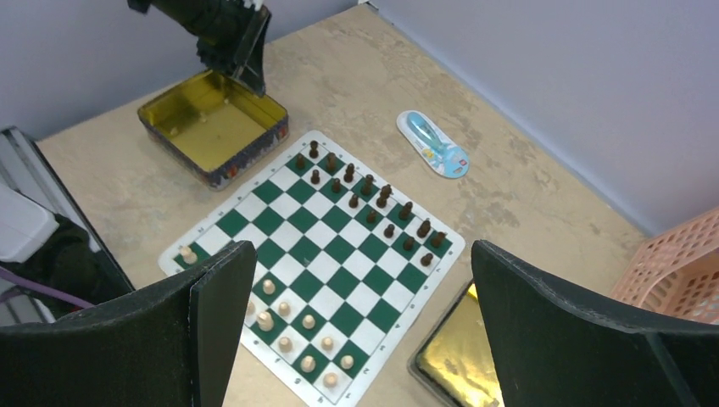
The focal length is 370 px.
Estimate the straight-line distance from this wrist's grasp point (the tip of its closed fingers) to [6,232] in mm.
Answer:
366

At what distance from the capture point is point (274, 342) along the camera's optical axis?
484 mm

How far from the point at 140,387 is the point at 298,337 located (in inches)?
17.40

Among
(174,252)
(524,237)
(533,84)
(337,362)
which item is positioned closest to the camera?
(337,362)

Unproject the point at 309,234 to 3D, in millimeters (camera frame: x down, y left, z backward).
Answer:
(38, 86, -564)

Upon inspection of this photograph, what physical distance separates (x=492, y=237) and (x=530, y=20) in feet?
1.261

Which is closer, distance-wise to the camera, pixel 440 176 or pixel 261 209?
pixel 261 209

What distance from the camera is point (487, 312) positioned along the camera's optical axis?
0.129 m

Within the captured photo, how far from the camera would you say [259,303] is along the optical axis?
50.4cm

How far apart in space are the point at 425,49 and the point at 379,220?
45.1 centimetres

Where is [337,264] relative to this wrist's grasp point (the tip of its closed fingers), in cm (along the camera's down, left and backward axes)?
(6.7, 4.1, -39.8)

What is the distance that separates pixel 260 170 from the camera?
60.5 centimetres

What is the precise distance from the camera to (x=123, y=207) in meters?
0.540

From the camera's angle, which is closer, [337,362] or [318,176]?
[337,362]

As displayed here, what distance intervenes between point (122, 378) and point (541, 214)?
0.685 metres

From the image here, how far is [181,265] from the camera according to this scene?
20.16 inches

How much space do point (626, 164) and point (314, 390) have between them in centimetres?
64.3

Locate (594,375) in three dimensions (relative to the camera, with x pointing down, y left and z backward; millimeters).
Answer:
(32, -44, -70)

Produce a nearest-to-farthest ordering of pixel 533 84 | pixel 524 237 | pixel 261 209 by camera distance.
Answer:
pixel 261 209
pixel 524 237
pixel 533 84

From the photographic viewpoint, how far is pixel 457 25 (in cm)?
74.7

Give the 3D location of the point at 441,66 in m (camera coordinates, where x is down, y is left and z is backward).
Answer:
(-0.311, -0.163, -0.800)

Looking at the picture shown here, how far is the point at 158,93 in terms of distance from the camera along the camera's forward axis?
2.147 ft

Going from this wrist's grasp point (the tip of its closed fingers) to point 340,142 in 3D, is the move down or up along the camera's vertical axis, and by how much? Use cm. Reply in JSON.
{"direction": "up", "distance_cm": 13.5}

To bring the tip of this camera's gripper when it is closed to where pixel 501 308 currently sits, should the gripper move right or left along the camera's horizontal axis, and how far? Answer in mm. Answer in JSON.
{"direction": "right", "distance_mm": 45}

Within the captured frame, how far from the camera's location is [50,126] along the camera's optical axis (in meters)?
0.602

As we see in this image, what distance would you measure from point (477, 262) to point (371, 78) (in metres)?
0.674
